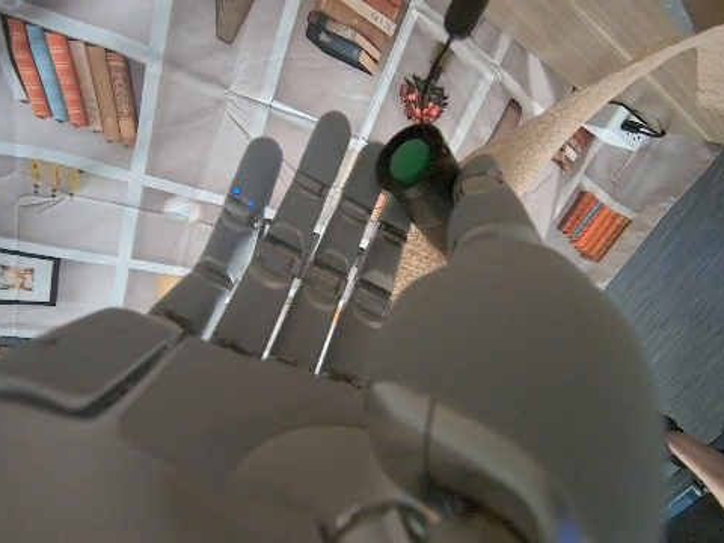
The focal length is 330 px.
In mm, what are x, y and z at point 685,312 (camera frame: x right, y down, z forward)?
(1447, 178, 1675)

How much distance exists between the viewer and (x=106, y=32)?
393 millimetres

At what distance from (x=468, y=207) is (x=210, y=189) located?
518 mm

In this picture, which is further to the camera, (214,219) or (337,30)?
(214,219)

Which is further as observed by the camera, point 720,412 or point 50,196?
point 720,412

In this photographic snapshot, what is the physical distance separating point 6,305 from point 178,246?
0.28 metres

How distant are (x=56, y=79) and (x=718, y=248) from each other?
2.27m

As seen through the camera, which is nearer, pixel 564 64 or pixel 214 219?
pixel 214 219

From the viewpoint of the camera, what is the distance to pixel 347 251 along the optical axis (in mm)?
134

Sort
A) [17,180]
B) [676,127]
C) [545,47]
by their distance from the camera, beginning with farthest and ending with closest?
[676,127], [545,47], [17,180]

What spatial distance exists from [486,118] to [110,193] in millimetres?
662

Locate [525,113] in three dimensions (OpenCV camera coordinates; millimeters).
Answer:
(315, -284, 704)

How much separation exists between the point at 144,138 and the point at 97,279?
24.0cm

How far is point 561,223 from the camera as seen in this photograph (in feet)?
3.01

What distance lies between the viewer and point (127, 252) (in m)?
0.52

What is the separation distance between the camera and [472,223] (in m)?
0.10

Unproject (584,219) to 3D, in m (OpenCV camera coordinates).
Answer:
(0.565, -0.122, 0.934)

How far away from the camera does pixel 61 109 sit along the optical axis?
408 millimetres

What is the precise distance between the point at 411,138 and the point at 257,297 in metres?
0.08

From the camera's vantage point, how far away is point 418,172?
0.407ft

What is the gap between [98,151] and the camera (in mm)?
445

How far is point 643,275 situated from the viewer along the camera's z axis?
179.8cm

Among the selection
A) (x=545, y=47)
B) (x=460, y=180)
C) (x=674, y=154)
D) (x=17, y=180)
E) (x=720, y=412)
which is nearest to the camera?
(x=460, y=180)
